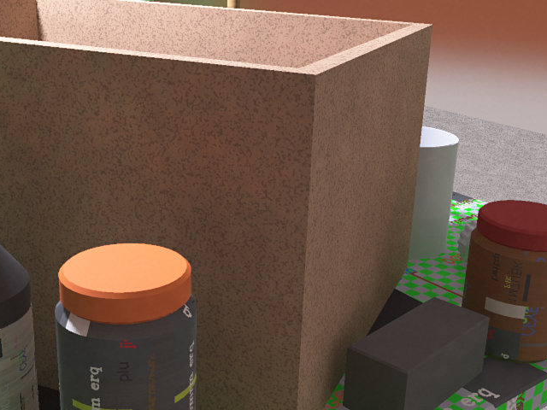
distance from the block @ (416,359) to the jar @ (126,330) is roughly 0.206 metres
Measured from the camera, the farther of the block @ (416,359) and the jar @ (126,330) is the block.
The surface at (400,395) sits 0.455 metres from the camera.
